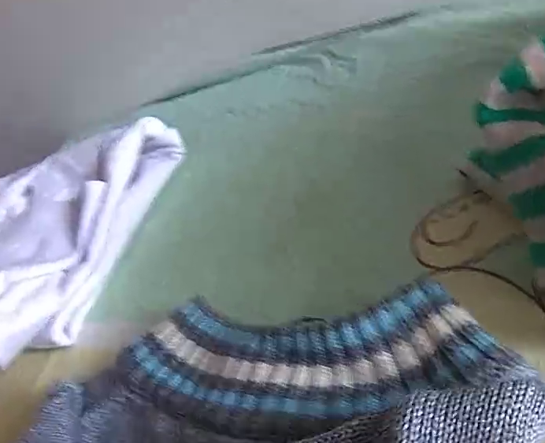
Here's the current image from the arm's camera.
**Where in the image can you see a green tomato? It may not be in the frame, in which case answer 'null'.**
null

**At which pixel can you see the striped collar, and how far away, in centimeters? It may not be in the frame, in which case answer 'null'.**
(304, 359), 20.4 centimetres

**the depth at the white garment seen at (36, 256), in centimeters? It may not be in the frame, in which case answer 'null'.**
~36.3 centimetres.

